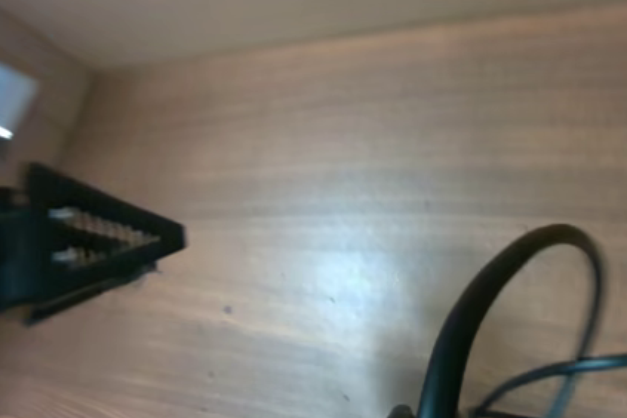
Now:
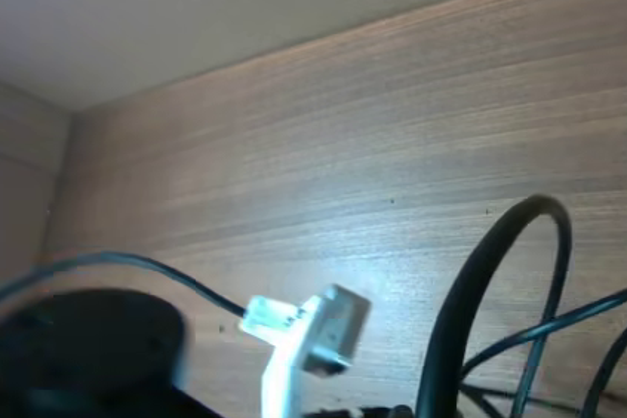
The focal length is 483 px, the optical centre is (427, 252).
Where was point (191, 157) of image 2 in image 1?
[218, 133]
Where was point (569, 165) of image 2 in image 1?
[615, 194]
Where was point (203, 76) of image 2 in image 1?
[242, 54]
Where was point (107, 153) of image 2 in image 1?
[126, 116]
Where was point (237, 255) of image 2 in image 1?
[255, 237]
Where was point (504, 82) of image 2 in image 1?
[557, 105]
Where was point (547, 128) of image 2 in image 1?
[596, 155]
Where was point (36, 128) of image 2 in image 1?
[55, 79]
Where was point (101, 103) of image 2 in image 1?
[127, 65]
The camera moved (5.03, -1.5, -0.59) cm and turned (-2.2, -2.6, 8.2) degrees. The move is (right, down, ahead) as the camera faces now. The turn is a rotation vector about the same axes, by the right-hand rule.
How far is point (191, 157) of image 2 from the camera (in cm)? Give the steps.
In image 1: (218, 133)
Lens distortion: small
Without the rotation = (218, 133) rotated by (2.2, 2.6, -8.2) degrees = (226, 145)
Parallax in x = 226 - 191 = 35 px
Pixels from centre = 226 - 427 = -201 px
Depth = (focal length * move right - pixels from centre * move ahead) / parallax = (483 * 5.03 - (-201) * (-0.59)) / 35 = (2429.49 - 118.59) / 35 = 2310.9 / 35 = 66.0 cm
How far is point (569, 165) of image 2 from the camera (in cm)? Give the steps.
In image 1: (615, 194)
Lens distortion: small
Without the rotation = (615, 194) rotated by (2.2, 2.6, -8.2) degrees = (630, 145)
Parallax in x = 630 - 569 = 61 px
Pixels from centre = 630 - 427 = 203 px
Depth = (focal length * move right - pixels from centre * move ahead) / parallax = (483 * 5.03 - 203 * (-0.59)) / 61 = (2429.49 - (-119.77)) / 61 = 2549.26 / 61 = 41.8 cm
